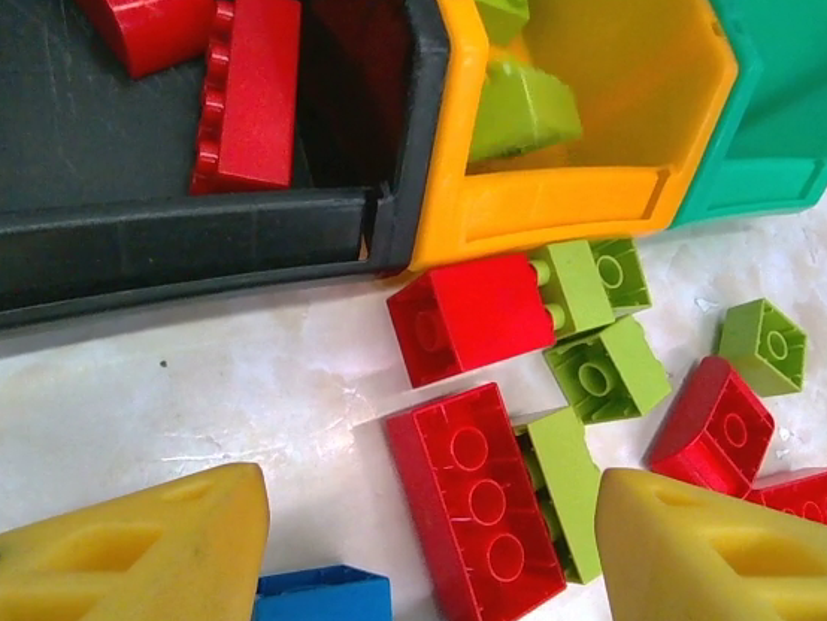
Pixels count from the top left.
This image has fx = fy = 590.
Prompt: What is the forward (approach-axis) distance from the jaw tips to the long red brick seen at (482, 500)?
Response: approximately 5.9 cm

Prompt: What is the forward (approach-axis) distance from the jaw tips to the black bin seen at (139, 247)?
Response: approximately 5.2 cm

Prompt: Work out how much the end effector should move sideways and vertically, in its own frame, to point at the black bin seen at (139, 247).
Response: left: 6.6 cm; up: 2.1 cm

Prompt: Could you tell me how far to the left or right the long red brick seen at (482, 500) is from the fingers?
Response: right: 1.5 cm

